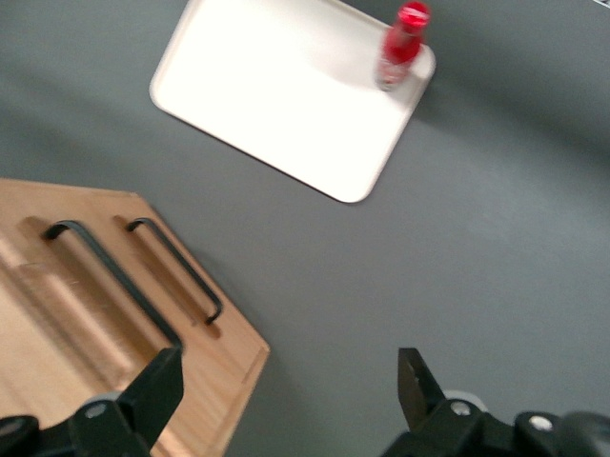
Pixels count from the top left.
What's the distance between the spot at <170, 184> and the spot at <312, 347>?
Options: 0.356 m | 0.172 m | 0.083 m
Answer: 0.356 m
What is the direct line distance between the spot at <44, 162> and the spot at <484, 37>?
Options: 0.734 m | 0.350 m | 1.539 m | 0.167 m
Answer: 0.734 m
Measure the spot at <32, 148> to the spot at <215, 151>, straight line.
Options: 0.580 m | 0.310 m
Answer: 0.310 m
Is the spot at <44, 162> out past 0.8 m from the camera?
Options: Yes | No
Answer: No
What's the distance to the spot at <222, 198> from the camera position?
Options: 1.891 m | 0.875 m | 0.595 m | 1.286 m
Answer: 0.595 m
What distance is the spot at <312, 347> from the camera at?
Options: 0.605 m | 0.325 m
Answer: 0.605 m
